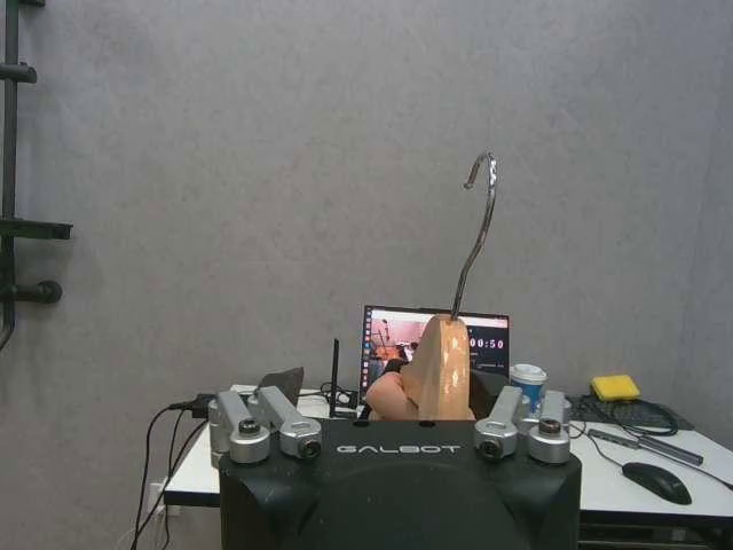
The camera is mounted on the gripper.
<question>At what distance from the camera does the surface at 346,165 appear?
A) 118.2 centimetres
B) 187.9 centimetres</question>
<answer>A)</answer>
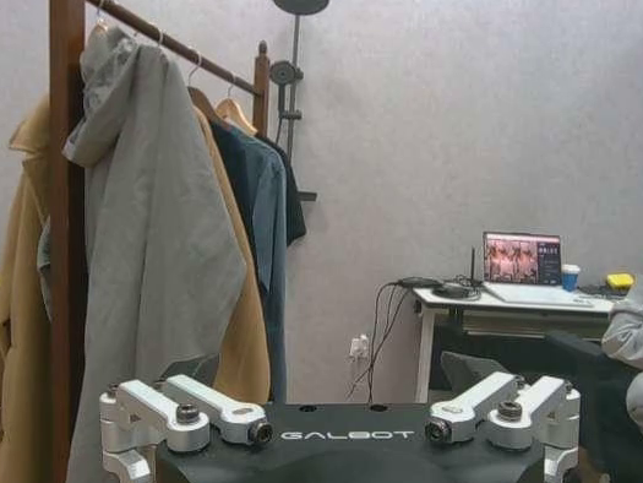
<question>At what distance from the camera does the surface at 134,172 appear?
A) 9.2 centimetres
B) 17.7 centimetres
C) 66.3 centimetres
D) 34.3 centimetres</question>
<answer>C)</answer>
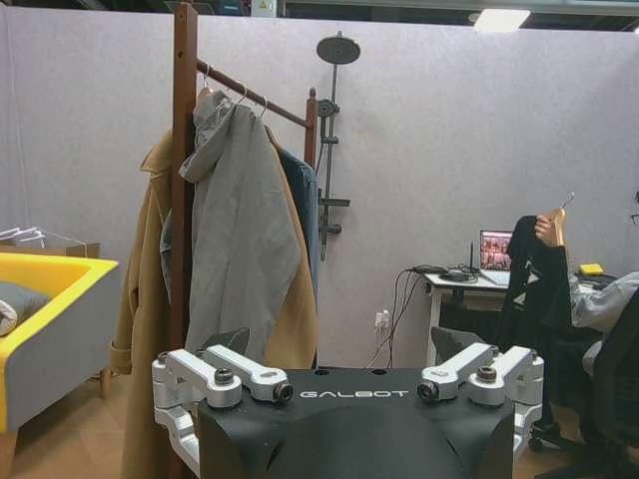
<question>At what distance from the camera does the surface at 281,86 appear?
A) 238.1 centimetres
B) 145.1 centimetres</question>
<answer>A)</answer>
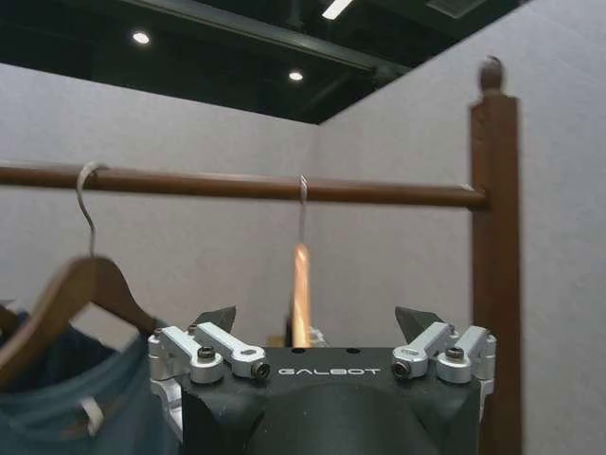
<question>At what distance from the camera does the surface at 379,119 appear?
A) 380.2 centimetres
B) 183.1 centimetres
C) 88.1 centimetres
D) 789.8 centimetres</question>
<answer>B)</answer>
